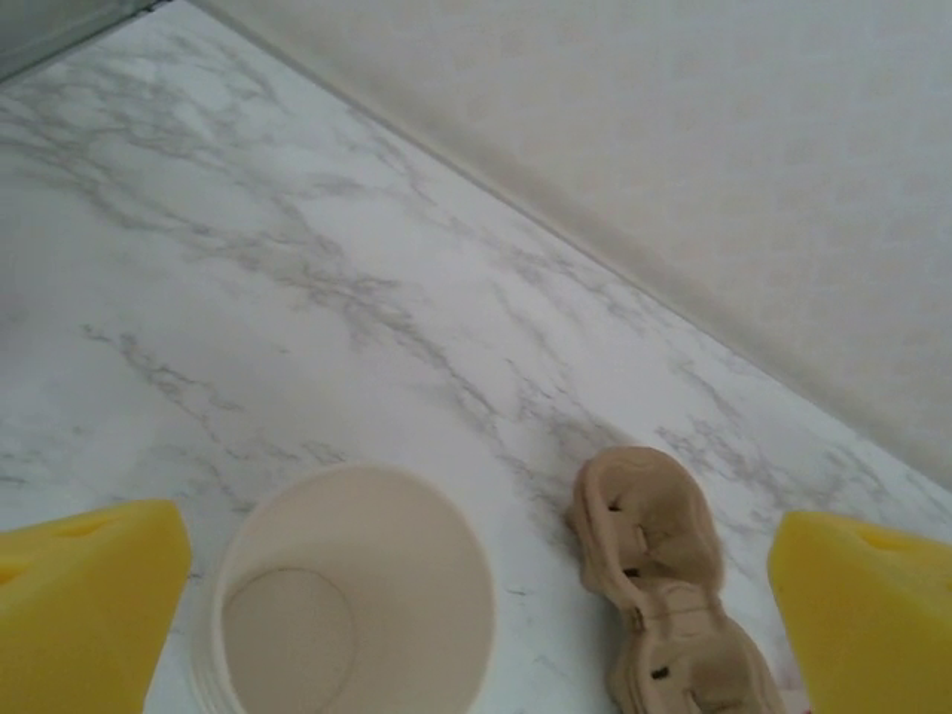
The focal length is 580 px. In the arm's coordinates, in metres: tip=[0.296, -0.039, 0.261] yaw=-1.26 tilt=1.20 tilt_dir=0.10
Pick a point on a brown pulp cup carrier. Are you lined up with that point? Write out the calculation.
Brown pulp cup carrier: pixel (640, 516)
Where the gripper would land if lowered vertically: (227, 684)
Gap right in the picture ~ 0.261 m
Gap up in the picture ~ 0.128 m
Picture right, in the arm's axes = (cos(yaw), sin(yaw)) = (cos(-1.26), sin(-1.26)) = (0.306, -0.952)
Picture up, in the arm's axes = (-sin(yaw), cos(yaw)) = (0.952, 0.306)
Move = gap right * picture right + gap up * picture up = 0.261 * (0.306, -0.952) + 0.128 * (0.952, 0.306) = (0.202, -0.209) m
New position = tip + move = (0.296, -0.039) + (0.202, -0.209) = (0.498, -0.248) m
Length of the move = sqrt(0.202**2 + (-0.209)**2) = 0.291 m
Lined up (within 0.02 m)? 0.291 >= 0.02, so no
